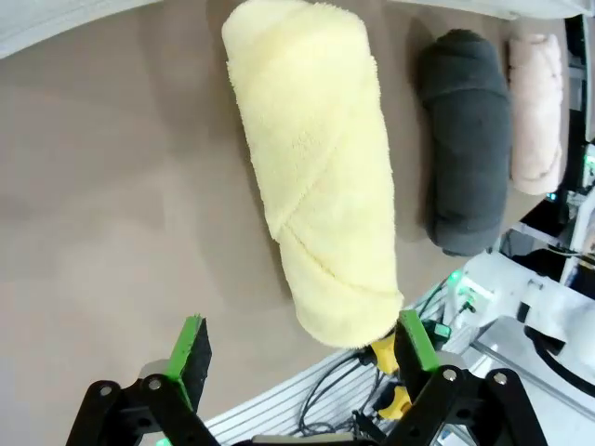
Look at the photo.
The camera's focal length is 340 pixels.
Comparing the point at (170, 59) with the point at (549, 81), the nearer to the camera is the point at (170, 59).
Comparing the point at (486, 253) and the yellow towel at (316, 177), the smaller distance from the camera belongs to the yellow towel at (316, 177).
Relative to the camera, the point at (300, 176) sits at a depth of 17.4 cm.
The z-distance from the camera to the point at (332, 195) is 17.9 cm.
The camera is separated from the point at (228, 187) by 21.5 cm.
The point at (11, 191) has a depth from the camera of 14.3 cm.
